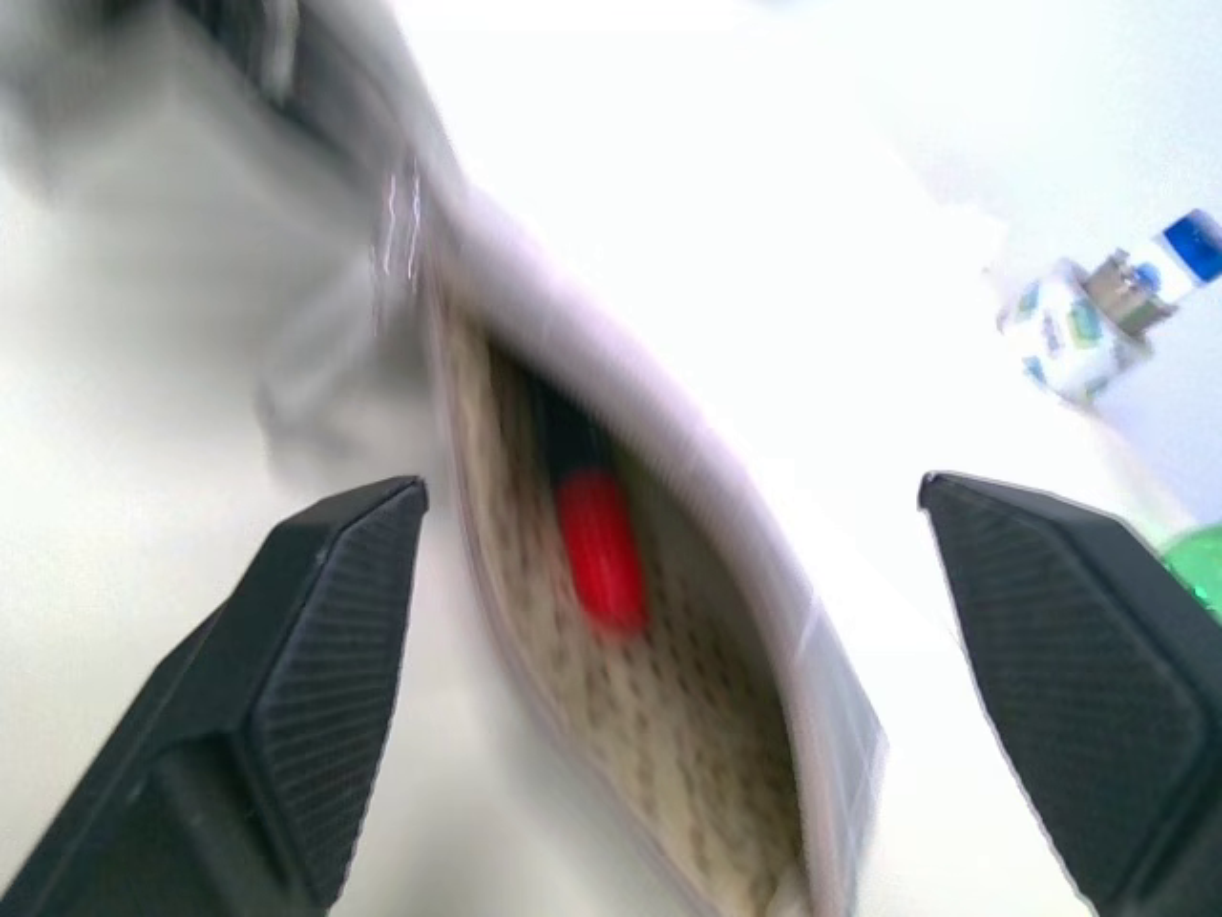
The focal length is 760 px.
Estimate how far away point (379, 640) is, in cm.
8.1
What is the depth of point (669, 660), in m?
0.186
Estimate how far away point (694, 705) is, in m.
0.178
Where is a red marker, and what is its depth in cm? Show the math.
Pixel: (592, 507)
Endpoints: (558, 512), (625, 498)
Span in the image = sqrt((625 - 558)**2 + (512 - 498)**2) = 68 px
True span ~ 1.9 cm
Distance = focal length * true span / span in the image = 760 * 1.9 / 68 = 21.2 cm
